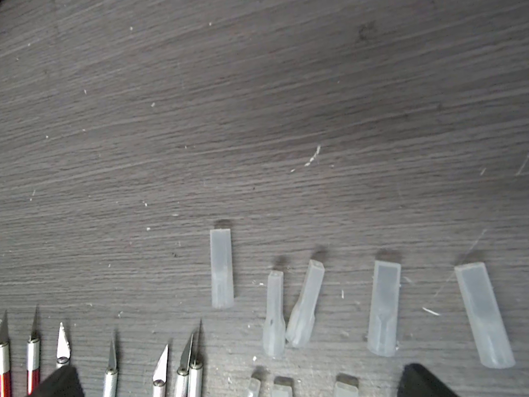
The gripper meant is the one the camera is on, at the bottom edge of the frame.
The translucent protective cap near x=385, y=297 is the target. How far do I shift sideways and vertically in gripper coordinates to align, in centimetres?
6.6 cm right and 2.6 cm down

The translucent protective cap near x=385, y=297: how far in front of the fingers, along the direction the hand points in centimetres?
roughly 6.0 cm

